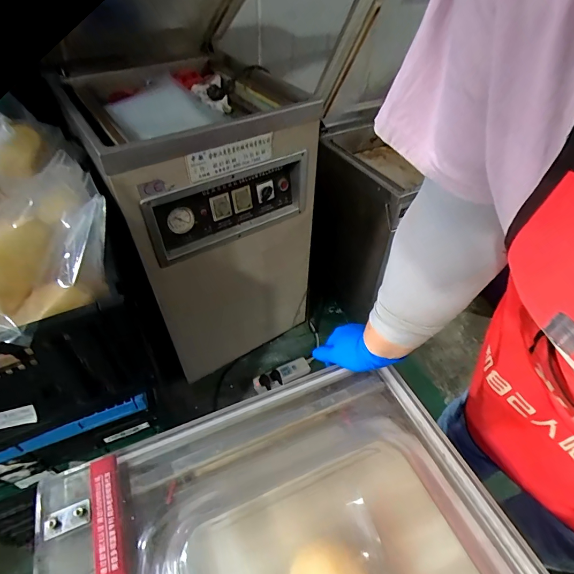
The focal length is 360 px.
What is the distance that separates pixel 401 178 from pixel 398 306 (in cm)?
89.2

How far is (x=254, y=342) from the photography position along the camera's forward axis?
49.54 inches

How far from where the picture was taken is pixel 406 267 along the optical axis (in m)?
0.370

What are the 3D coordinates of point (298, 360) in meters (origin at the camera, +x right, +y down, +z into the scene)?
(0.041, 0.263, 1.293)

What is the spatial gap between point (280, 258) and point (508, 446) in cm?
71.5

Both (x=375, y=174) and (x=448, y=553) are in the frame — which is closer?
(x=448, y=553)

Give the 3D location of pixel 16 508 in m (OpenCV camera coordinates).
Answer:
(-0.526, 0.433, 0.700)

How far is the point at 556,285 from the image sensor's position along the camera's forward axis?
206mm

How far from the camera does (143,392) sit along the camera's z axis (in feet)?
2.064

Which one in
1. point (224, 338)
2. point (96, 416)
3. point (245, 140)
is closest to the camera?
point (96, 416)

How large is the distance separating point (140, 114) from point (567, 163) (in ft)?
3.287

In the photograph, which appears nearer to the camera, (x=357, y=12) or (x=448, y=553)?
(x=448, y=553)

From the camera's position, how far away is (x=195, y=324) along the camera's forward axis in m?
1.052

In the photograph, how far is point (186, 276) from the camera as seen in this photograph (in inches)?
34.82

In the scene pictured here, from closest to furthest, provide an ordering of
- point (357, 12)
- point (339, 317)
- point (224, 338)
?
point (357, 12), point (224, 338), point (339, 317)

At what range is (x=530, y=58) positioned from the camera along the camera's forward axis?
0.178 metres

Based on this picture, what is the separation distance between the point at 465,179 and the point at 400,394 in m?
0.343

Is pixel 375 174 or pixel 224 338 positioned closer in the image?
pixel 375 174

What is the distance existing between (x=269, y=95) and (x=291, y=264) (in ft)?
1.591

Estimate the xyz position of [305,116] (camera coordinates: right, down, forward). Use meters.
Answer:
(0.041, -0.381, 0.804)

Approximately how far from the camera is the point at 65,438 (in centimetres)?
62.2

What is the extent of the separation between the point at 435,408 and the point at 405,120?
118.8 cm

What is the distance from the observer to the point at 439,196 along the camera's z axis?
306mm
